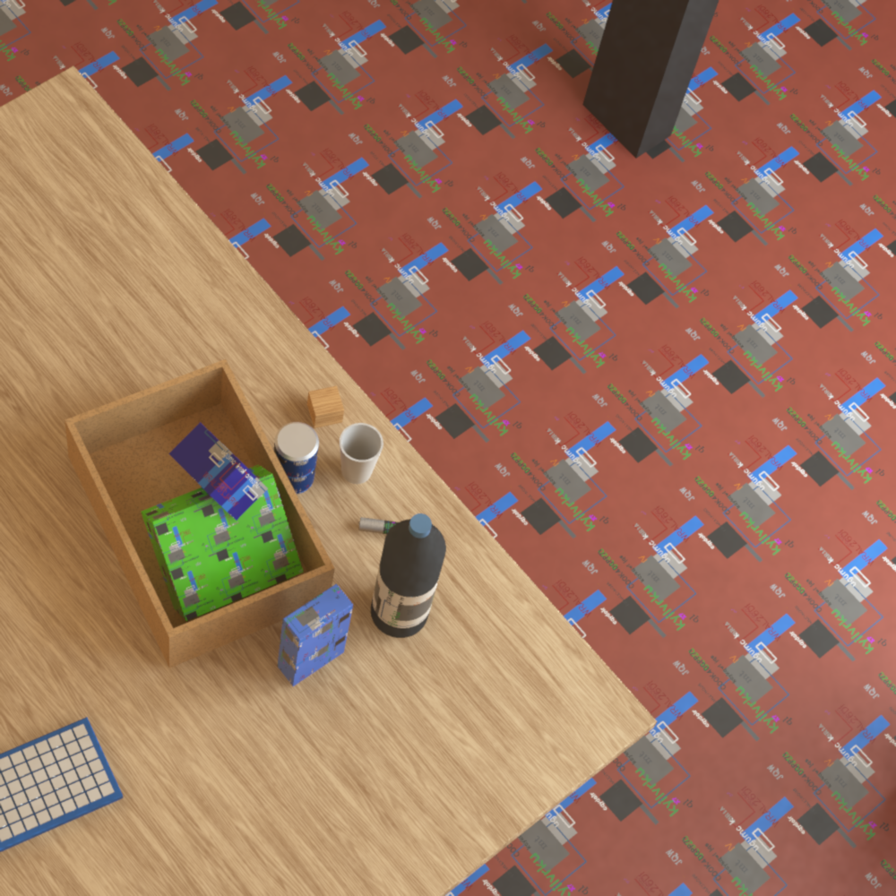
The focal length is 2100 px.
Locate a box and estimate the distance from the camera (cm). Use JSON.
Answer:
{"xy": [218, 471], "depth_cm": 302.2}

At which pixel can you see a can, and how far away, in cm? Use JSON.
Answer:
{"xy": [297, 453], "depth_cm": 312.9}

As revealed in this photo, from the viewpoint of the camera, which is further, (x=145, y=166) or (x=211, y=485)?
(x=145, y=166)

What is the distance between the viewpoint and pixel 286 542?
309.9 centimetres

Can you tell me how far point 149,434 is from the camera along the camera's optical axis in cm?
324.8

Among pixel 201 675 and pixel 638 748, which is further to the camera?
pixel 638 748

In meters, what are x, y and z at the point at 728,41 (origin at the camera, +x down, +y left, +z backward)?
(-0.874, -0.602, -4.526)

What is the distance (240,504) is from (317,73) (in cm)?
156.9

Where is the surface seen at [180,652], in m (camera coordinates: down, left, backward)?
(0.296, 0.387, -3.047)

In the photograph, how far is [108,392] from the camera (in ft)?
10.75

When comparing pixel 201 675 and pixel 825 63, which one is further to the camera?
pixel 825 63

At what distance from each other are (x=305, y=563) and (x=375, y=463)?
0.19 metres

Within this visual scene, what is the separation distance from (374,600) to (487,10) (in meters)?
1.82

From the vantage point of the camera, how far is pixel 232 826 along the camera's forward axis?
2984 millimetres

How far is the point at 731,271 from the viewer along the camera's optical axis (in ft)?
13.96

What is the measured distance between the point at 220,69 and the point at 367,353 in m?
0.73

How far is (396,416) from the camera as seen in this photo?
13.172 feet

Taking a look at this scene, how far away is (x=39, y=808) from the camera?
9.666 feet

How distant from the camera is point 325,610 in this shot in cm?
295.3
